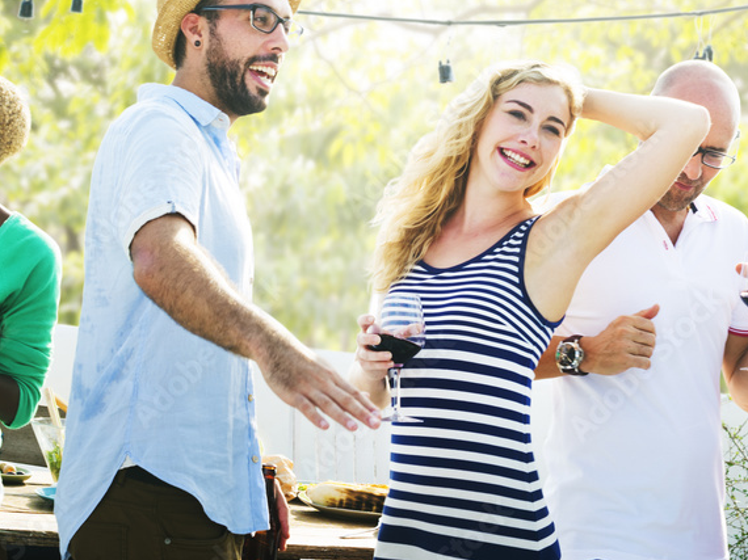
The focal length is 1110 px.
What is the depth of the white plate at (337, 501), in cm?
365.0
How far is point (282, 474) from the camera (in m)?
3.707
